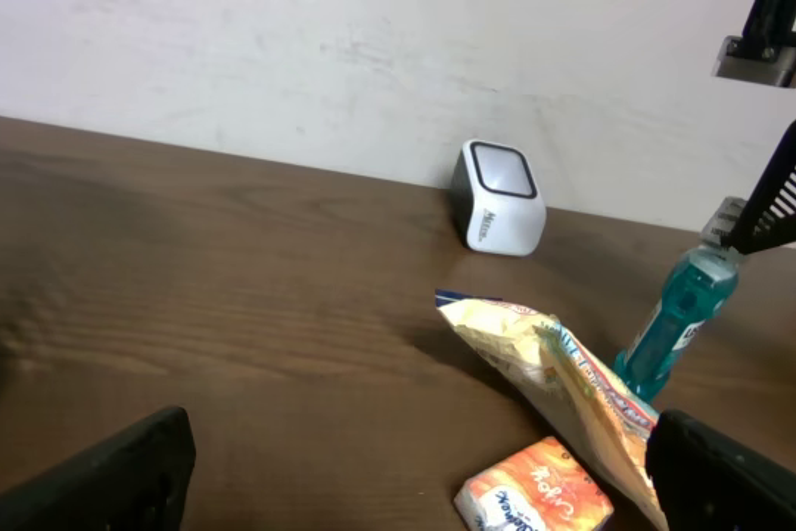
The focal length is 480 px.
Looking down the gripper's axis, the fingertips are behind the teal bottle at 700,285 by 21cm.
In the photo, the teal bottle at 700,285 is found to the right of the gripper.
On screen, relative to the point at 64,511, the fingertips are higher.
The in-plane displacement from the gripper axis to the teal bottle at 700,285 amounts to 19cm to the right and 8cm down.
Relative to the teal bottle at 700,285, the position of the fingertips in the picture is lower.
